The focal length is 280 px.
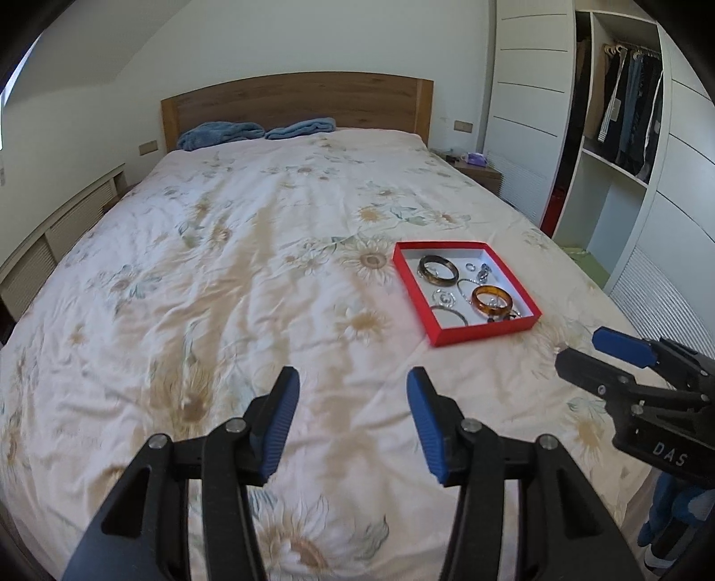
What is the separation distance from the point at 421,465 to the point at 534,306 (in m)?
0.324

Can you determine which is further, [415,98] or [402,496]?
[415,98]

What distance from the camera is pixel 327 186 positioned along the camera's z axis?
801 millimetres

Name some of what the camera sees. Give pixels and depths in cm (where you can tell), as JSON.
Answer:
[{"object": "wooden headboard", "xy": [294, 104], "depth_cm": 141.0}, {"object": "dark bangle", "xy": [437, 269]}, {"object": "red box", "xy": [483, 334], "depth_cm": 36.7}, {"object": "amber bangle", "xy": [492, 299]}]

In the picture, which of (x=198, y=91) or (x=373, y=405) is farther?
(x=198, y=91)

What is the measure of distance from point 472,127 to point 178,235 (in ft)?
7.161

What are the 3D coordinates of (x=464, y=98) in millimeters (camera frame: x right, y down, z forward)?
(839, -1540, 1546)

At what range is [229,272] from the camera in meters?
0.444

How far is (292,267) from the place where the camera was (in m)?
0.486

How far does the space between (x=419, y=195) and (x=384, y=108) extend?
4.017 ft

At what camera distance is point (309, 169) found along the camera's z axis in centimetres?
94.1

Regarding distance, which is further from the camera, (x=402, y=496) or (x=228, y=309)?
(x=228, y=309)

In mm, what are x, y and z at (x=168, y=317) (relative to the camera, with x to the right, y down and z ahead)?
(-289, 26, 356)

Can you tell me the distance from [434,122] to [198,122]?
1.684 metres

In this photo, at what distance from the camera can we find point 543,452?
0.198 ft

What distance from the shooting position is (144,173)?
148.3 centimetres

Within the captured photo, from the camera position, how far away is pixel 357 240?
552 mm

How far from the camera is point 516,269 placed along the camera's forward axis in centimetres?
50.0
